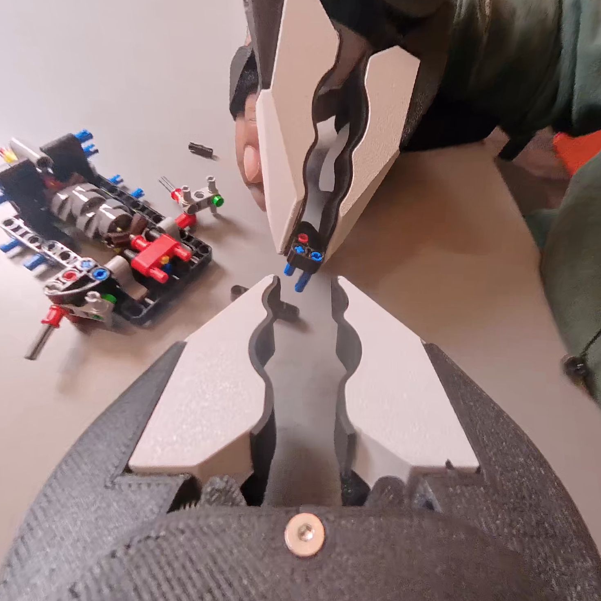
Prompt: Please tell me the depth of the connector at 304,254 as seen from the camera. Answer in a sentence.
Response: The camera is separated from the connector at 304,254 by 142 millimeters.

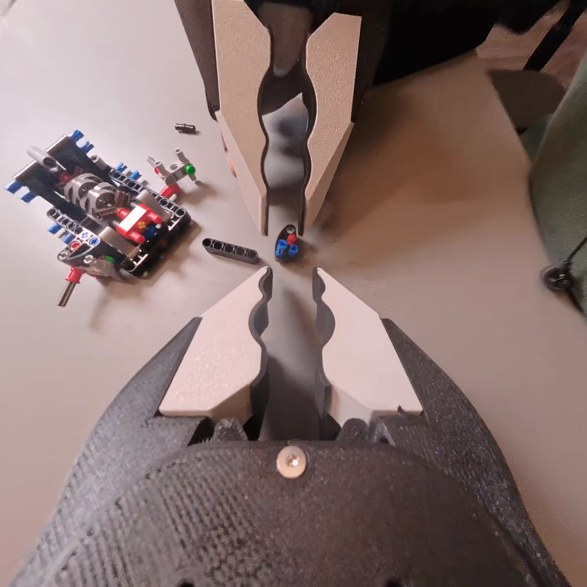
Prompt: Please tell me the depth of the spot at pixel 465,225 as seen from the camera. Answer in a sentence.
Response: The camera is separated from the spot at pixel 465,225 by 175 millimeters.

